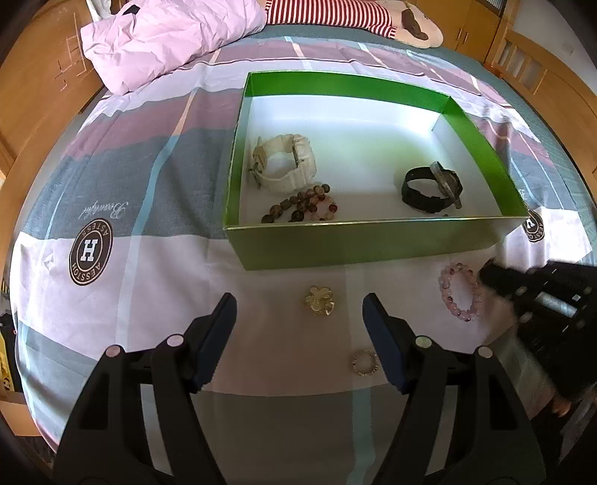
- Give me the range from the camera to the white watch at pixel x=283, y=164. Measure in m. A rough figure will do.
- The white watch at pixel x=283, y=164 sits about 0.24 metres away.
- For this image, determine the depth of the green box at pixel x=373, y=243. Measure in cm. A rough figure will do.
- I'd say 15 centimetres.
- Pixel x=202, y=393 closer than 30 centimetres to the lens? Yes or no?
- yes
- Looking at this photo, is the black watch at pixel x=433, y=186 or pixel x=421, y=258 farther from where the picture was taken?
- The black watch at pixel x=433, y=186 sits farther back.
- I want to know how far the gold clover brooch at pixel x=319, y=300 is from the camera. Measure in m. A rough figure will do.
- The camera is 0.18 metres from the gold clover brooch at pixel x=319, y=300.
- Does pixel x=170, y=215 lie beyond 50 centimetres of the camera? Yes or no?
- no
